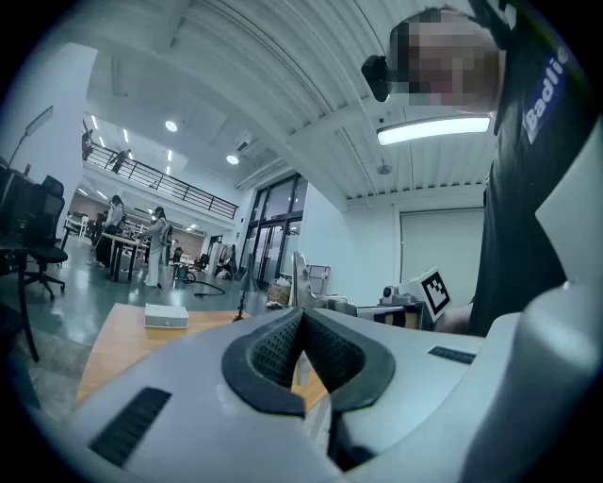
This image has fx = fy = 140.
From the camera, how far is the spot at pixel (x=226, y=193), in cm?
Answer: 567.6 centimetres
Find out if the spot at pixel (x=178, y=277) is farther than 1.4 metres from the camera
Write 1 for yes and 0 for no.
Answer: 1
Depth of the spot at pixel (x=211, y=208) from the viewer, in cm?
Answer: 526.7 centimetres
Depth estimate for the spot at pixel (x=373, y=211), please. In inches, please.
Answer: 108.4 inches
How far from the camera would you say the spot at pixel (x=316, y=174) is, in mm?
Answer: 2136 millimetres
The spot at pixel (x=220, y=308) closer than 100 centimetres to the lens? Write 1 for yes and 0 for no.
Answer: 0
